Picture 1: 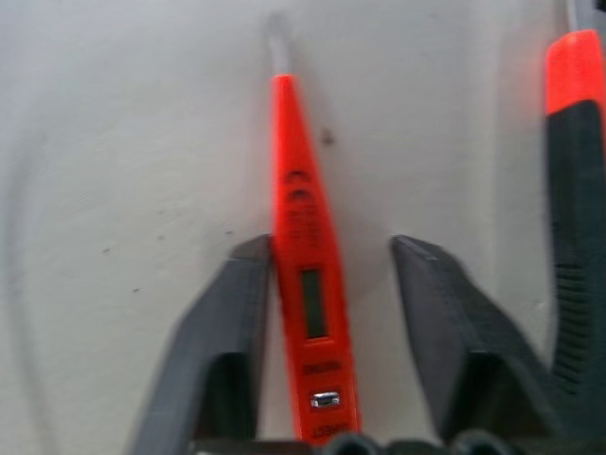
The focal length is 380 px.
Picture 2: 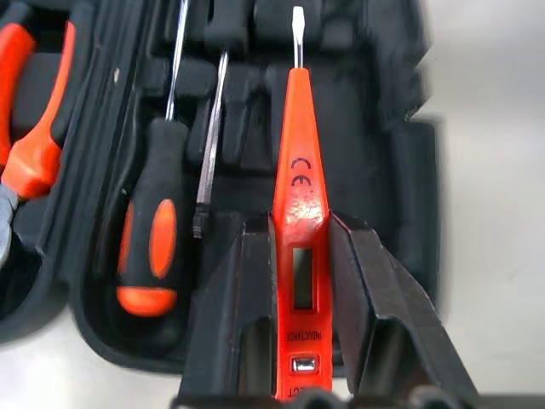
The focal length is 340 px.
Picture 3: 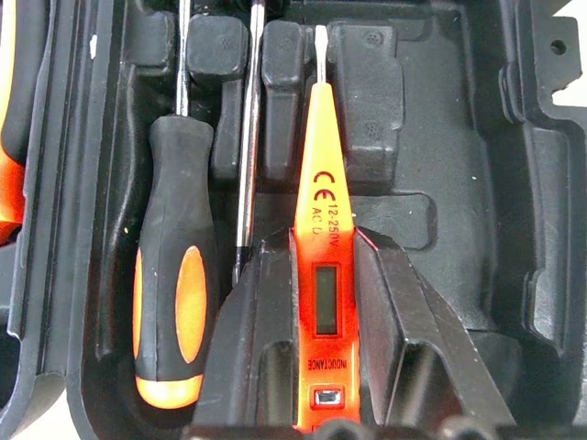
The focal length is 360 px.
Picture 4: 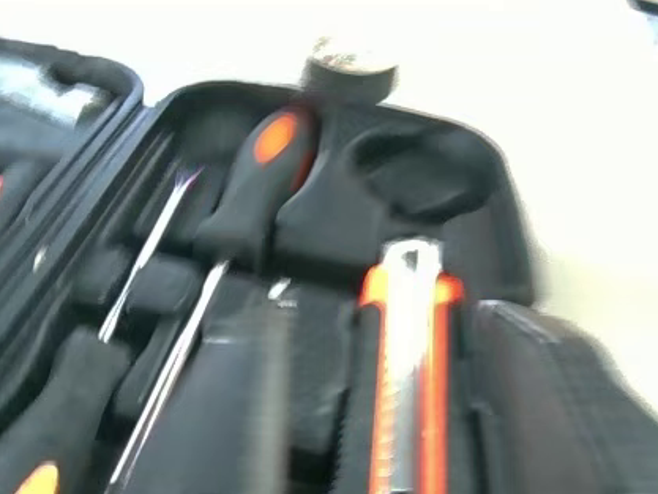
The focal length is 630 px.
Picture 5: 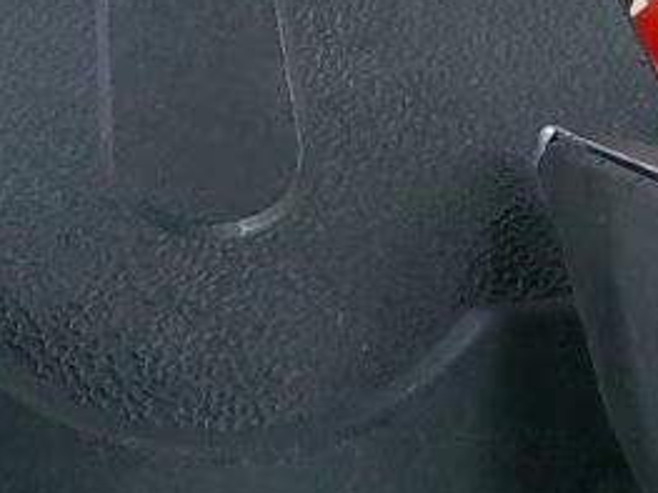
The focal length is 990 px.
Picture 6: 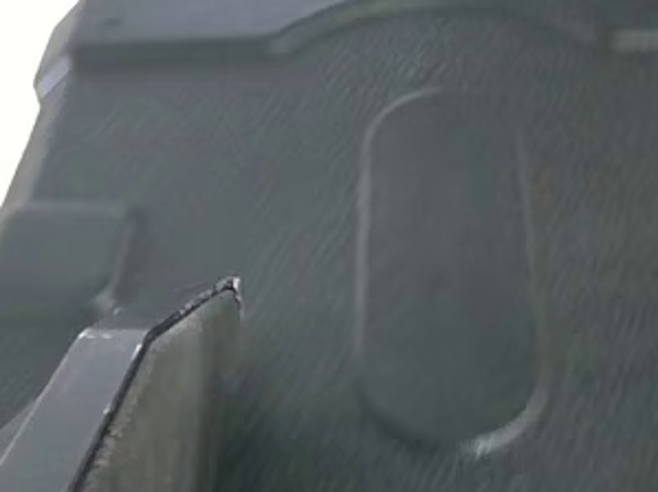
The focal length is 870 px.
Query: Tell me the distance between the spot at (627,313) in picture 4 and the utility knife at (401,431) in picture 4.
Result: My estimate is 4.3 in.
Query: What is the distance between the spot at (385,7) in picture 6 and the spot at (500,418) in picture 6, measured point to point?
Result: Roughly 2.8 in.
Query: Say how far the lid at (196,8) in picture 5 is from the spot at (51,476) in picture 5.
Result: The distance is about 2.2 in.
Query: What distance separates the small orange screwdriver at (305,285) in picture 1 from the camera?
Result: Roughly 3.7 in from the viewpoint.
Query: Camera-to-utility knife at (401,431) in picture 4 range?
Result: I'd say 6.1 in.
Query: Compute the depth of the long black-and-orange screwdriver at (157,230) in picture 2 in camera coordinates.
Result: The long black-and-orange screwdriver at (157,230) in picture 2 sits about 5.1 in away.
